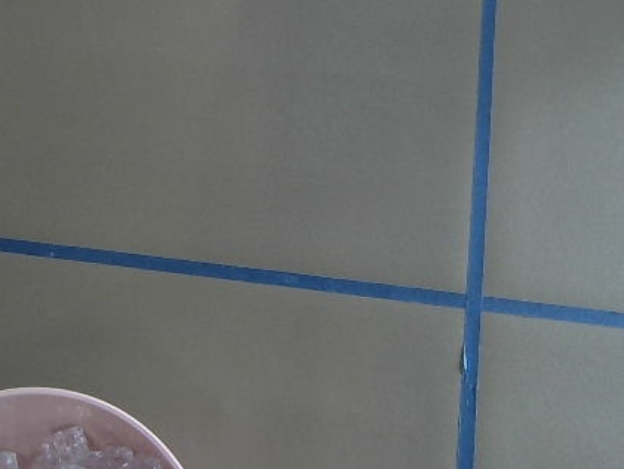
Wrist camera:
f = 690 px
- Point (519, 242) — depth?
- 0.475 metres.
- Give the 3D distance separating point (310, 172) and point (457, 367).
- 0.164 metres.
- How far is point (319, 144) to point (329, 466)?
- 0.218 metres.
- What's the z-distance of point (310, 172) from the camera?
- 0.488 metres.
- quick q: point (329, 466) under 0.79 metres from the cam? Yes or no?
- Yes.
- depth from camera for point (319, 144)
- 0.494 metres.
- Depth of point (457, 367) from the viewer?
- 0.452 metres.
